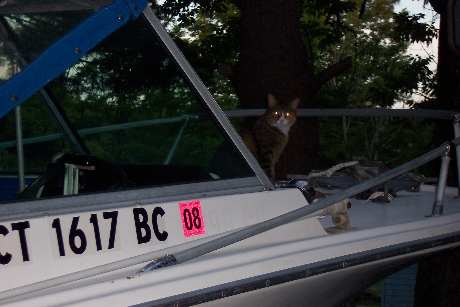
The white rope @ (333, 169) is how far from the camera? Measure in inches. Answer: Close to 76.6 in.
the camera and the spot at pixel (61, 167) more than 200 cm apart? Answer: No.
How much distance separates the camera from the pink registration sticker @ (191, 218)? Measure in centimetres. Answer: The camera is 131.2 cm from the pink registration sticker @ (191, 218).
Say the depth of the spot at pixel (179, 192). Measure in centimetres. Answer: Maybe 133.3 cm.
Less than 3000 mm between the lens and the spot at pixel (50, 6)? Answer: Yes.
